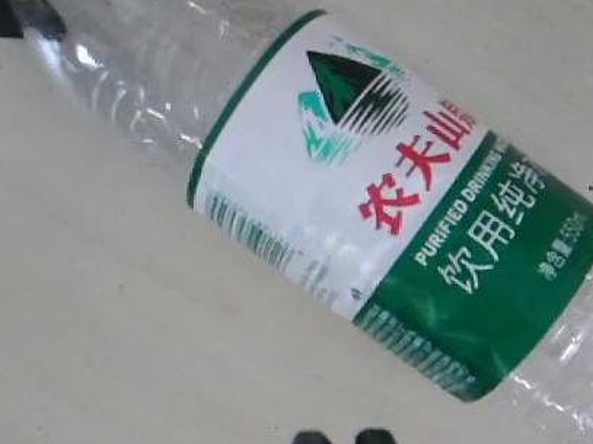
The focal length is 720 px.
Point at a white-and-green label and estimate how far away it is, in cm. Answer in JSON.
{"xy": [340, 168], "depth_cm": 15.8}
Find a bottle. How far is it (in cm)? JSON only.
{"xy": [414, 220], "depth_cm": 15.8}
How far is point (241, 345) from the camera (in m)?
0.242
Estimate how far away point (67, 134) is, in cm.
24.4
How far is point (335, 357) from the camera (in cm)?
23.6
